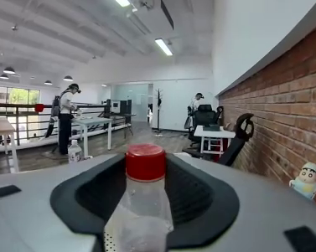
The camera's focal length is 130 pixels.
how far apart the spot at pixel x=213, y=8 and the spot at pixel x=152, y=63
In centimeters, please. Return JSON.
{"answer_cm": 344.4}

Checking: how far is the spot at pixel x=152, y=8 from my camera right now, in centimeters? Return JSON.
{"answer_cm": 152.5}

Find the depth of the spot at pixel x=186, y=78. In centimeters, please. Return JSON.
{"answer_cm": 456.4}

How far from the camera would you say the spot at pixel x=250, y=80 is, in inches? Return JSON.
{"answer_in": 43.4}

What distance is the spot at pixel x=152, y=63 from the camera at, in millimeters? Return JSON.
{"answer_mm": 4917}

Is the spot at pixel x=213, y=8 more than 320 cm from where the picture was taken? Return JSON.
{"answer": false}

